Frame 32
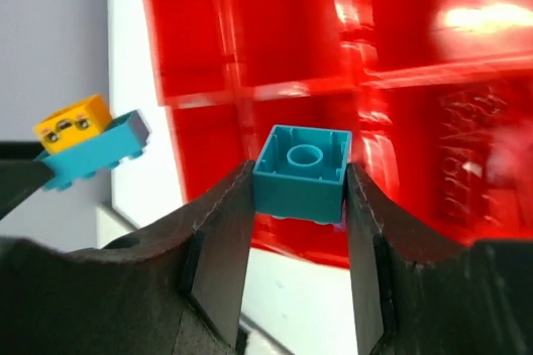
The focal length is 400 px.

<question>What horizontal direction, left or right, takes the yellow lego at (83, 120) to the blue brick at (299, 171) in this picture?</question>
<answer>right</answer>
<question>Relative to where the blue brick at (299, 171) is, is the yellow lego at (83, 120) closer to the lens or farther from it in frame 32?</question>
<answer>farther</answer>
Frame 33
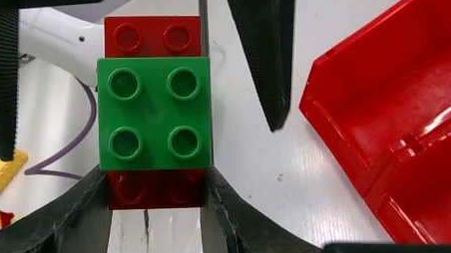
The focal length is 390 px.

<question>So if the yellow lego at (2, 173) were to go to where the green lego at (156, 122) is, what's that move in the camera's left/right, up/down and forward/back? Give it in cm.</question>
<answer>right 32.5 centimeters, up 10.0 centimeters and back 64.2 centimeters</answer>
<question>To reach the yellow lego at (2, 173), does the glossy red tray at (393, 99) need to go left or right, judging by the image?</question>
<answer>left</answer>
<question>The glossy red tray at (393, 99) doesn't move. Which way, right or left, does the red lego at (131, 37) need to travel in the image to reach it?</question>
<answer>right</answer>
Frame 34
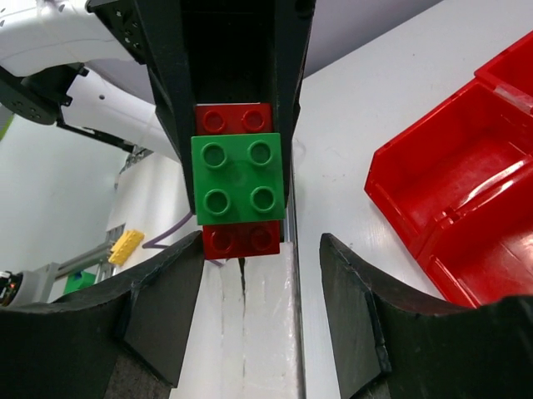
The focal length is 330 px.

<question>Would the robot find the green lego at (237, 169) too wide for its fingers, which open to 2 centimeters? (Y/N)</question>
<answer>Y</answer>
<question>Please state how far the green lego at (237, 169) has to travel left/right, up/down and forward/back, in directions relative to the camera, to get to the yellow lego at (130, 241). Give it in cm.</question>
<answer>left 32.1 centimeters, down 11.0 centimeters and forward 64.6 centimeters</answer>
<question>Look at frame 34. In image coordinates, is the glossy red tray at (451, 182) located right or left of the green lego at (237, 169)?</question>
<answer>right</answer>
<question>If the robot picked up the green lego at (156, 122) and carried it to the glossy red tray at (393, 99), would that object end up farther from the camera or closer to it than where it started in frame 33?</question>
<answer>farther</answer>
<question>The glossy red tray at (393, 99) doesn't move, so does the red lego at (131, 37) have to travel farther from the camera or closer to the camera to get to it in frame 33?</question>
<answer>farther</answer>
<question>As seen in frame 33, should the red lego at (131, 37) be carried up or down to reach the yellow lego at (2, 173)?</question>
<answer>down</answer>
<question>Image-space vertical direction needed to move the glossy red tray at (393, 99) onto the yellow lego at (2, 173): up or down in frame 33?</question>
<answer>down</answer>
